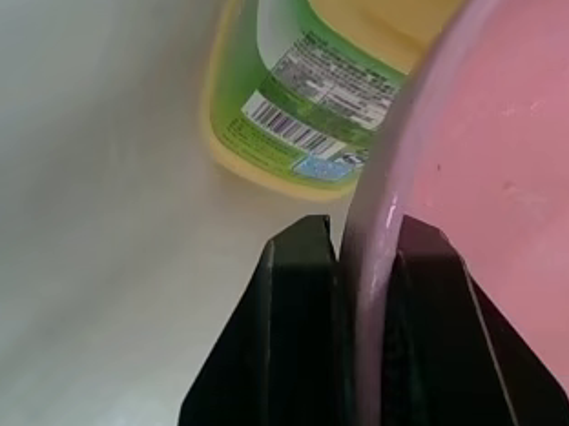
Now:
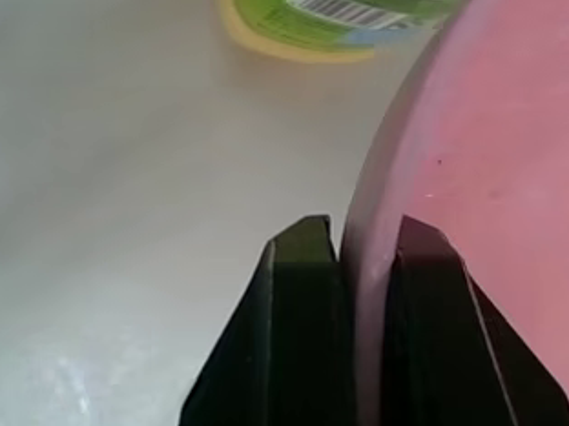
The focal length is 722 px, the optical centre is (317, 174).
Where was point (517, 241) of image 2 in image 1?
hidden
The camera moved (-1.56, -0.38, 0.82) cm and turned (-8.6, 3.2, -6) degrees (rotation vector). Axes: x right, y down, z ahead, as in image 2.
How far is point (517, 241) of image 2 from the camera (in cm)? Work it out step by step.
Match in image 1: hidden, so can't triangulate
Depth ≈ 13.0 cm
